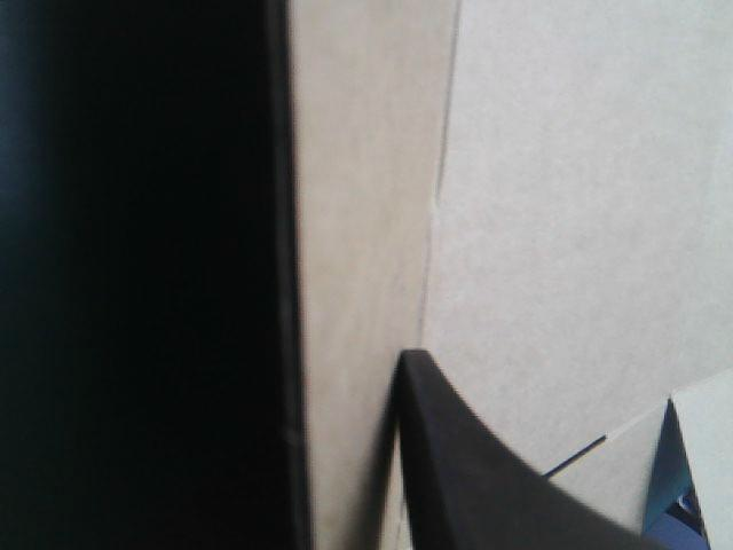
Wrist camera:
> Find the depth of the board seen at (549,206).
168 millimetres.
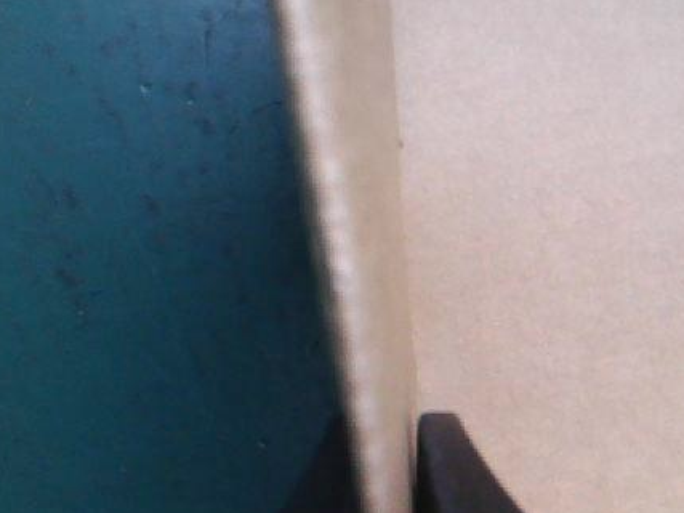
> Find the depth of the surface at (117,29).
176 millimetres.
